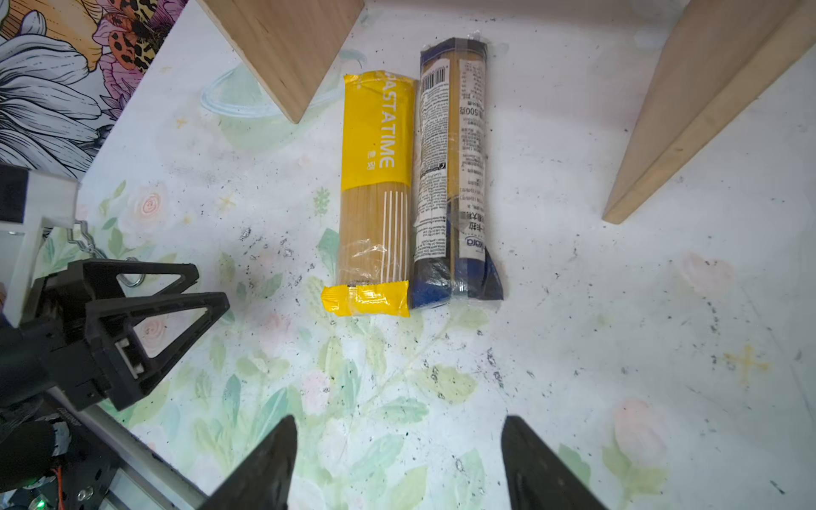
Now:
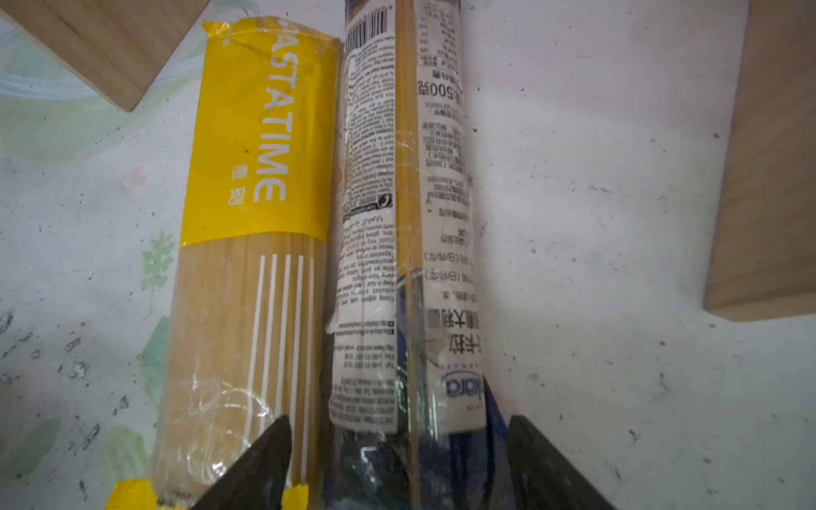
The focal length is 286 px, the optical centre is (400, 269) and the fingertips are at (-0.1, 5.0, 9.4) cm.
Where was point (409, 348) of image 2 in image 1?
[451, 227]
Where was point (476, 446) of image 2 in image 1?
[478, 265]
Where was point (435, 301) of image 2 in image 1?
[464, 208]
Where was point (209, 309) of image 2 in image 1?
[362, 214]
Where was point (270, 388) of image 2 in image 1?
[391, 245]
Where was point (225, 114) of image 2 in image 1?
[360, 125]
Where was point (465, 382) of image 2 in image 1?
[475, 241]
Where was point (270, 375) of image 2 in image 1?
[391, 240]
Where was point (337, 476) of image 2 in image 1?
[419, 278]
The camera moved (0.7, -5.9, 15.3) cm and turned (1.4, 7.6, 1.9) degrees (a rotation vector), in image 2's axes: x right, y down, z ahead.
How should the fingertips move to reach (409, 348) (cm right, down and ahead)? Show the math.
In image 1: (451, 227)
Lens distortion: small, but non-square pixels can throw off triangulation
Depth ≈ 10.9 cm
Right of the camera ≈ 0.3 cm
Down from the camera ≈ 2.8 cm
Offset = (right, down, depth) - fingertips = (0.3, 2.8, 10.9) - (-0.1, 5.0, 9.4) = (0.4, -2.2, 1.5) cm
Would closing now pinch that exact spot? no
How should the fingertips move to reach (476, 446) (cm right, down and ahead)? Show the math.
In image 1: (478, 265)
Lens distortion: small
Without the rotation = (478, 265) rotated by (-1.4, -7.6, -1.9) degrees = (438, 270)
Parallax in y = 270 - 446 = -176 px
Pixels from centre = 270 - 269 = 1 px
Depth = (focal length * move down - pixels from centre * move ahead) / parallax = (286 * (-5.9) - 1 * 15.3) / (-176) = (-1687.4 - 15.3) / (-176) = -1702.7 / (-176) = 9.7 cm
Right of the camera ≈ 2.6 cm
Down from the camera ≈ 5.6 cm
Offset = (right, down, depth) - fingertips = (2.6, 5.6, 9.7) - (-0.1, 5.0, 9.4) = (2.7, 0.6, 0.3) cm
Would closing now pinch that exact spot? maybe
